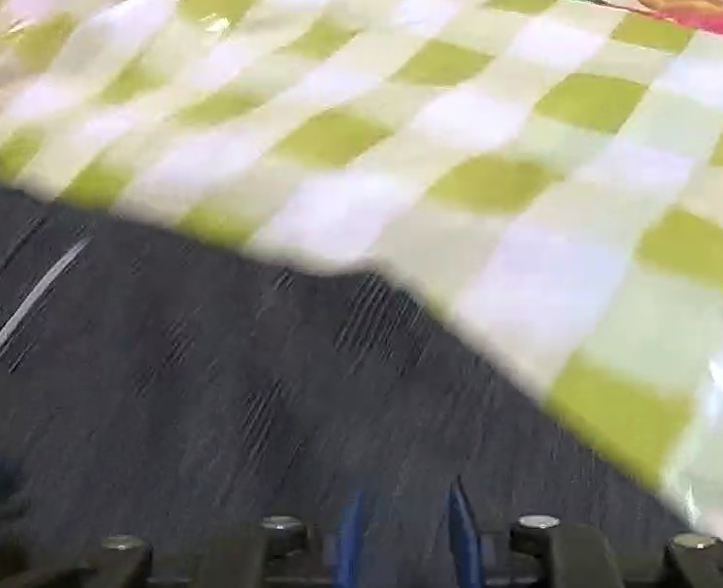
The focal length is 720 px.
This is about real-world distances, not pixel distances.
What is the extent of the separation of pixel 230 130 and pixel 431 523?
0.312 m

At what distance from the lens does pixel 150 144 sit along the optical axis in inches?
18.20

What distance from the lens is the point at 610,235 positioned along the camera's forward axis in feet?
1.057

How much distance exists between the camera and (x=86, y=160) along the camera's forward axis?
0.465 m

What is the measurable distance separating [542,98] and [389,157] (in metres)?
0.112

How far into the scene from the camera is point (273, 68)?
53.0 centimetres

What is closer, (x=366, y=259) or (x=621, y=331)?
(x=621, y=331)

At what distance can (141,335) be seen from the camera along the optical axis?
32.8 centimetres

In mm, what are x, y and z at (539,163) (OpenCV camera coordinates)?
(96, -71, 377)

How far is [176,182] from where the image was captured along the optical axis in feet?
1.378

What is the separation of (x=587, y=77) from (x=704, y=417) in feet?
0.904

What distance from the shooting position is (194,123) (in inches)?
18.85

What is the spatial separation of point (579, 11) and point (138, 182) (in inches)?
13.98

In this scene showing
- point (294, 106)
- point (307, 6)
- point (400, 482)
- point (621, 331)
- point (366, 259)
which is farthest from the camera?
point (307, 6)

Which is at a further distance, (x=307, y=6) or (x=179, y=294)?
(x=307, y=6)

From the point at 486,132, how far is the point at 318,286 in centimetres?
15.9

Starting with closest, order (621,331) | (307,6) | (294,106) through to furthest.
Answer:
1. (621,331)
2. (294,106)
3. (307,6)

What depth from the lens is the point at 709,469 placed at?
231 millimetres

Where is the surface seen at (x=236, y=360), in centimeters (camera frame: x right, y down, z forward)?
(-5.3, 2.8, 30.3)

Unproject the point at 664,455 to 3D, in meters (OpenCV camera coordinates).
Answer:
(0.109, 0.058, 0.239)

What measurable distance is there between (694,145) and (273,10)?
372 mm

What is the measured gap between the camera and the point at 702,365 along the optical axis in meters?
0.261

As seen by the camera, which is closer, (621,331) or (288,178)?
(621,331)
